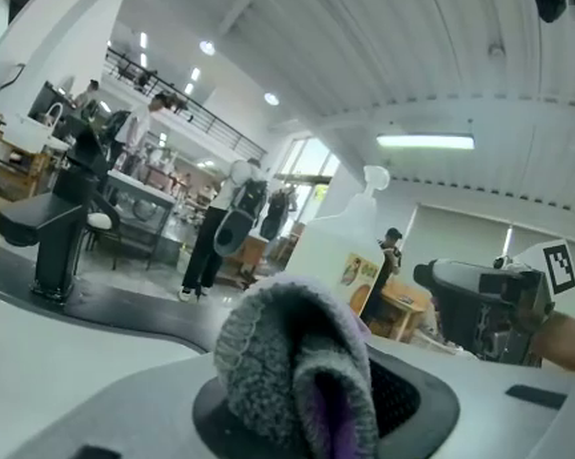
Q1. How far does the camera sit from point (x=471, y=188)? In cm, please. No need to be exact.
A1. 266 centimeters.

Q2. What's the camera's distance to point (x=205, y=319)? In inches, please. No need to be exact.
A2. 14 inches.

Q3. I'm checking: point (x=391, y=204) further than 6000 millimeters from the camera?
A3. No.

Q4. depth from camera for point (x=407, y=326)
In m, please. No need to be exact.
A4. 2.72 meters.

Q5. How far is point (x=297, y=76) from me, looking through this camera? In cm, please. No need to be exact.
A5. 243 centimeters.

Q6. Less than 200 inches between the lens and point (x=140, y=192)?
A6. Yes.

